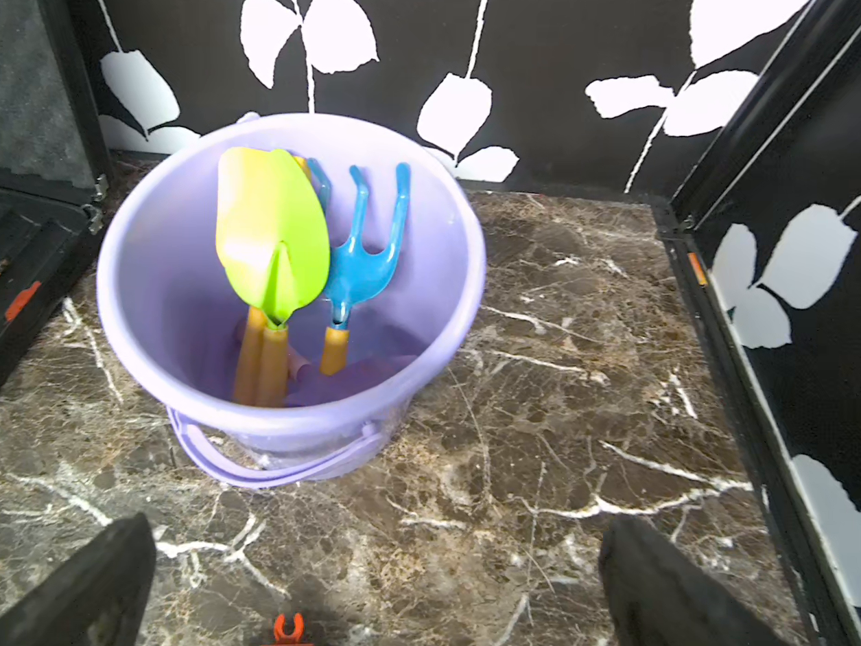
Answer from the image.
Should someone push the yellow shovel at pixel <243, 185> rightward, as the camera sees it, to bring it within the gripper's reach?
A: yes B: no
A

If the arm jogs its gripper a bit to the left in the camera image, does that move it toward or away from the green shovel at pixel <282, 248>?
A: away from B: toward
B

